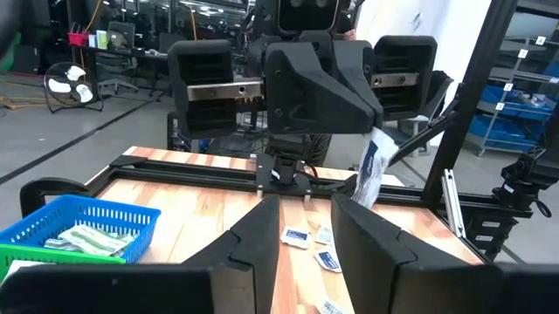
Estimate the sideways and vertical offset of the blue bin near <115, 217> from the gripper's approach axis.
Left 26.0 cm, down 17.1 cm.

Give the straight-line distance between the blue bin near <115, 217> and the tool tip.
Around 41.2 cm.

